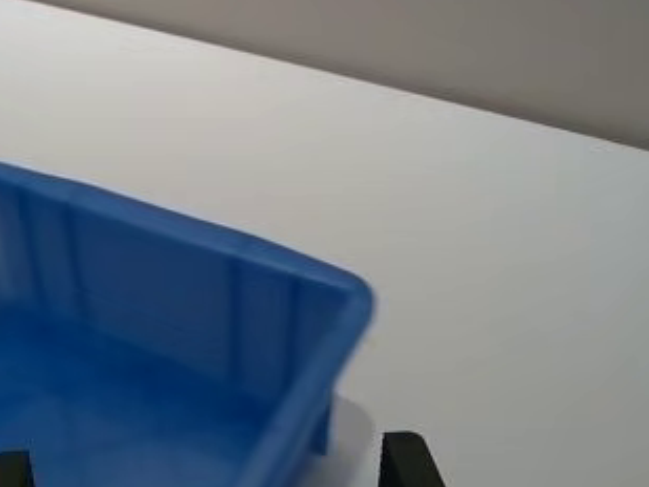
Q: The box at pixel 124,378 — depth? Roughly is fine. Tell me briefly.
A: Looks like 333 mm.
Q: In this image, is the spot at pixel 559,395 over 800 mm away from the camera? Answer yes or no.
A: no
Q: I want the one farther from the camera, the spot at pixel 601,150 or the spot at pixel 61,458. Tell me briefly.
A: The more distant is the spot at pixel 601,150.
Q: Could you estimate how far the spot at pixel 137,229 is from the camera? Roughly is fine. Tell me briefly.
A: Estimated at 309 mm.
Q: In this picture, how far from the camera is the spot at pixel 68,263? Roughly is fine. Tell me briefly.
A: I'd say 332 mm.
